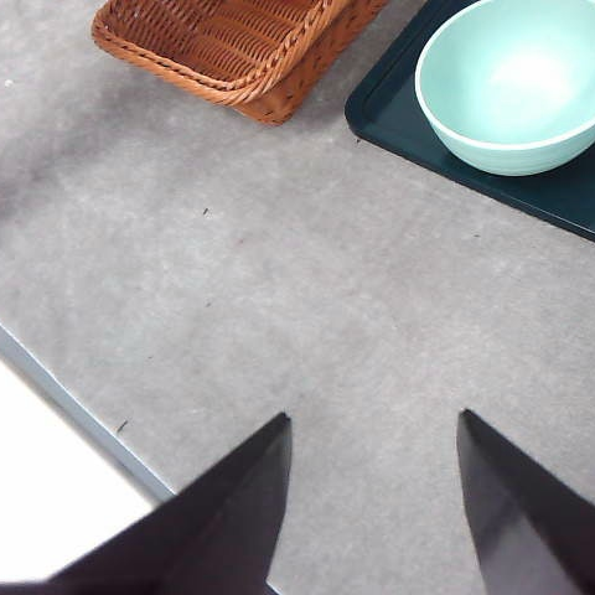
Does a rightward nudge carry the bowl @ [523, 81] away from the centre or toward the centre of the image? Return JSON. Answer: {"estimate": "away from the centre"}
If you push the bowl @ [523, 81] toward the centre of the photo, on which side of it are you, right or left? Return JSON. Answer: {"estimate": "right"}
